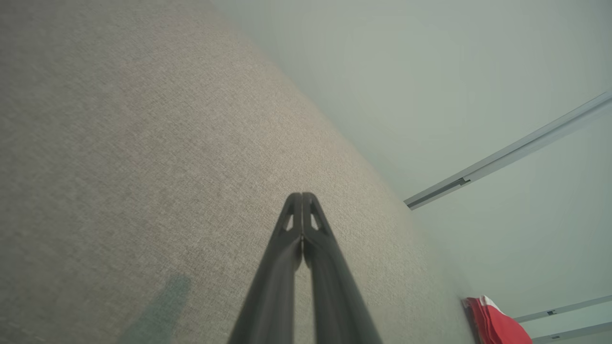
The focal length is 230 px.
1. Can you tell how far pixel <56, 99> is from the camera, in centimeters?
Pixel <56, 99> sits about 13.9 cm away.
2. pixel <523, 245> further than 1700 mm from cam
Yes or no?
no
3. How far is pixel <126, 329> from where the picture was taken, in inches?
The depth is 4.7 in.
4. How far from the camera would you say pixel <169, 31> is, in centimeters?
Somewhere near 25.2 cm.
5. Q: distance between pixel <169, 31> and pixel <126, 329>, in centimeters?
Straight line: 28.4 cm.
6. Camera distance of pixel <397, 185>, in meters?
Close to 0.885 m.
